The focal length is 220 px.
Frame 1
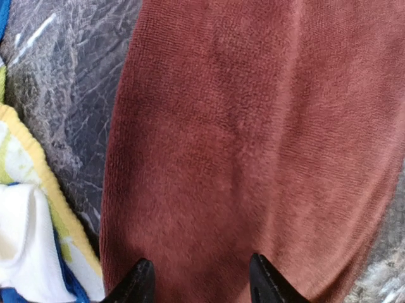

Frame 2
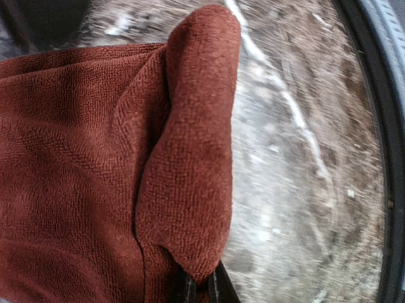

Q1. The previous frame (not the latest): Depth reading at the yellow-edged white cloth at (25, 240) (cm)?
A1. Around 9.4 cm.

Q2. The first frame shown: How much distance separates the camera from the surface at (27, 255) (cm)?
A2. Around 9.9 cm.

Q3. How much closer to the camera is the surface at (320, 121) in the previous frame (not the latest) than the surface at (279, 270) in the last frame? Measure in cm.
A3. 4.0 cm.

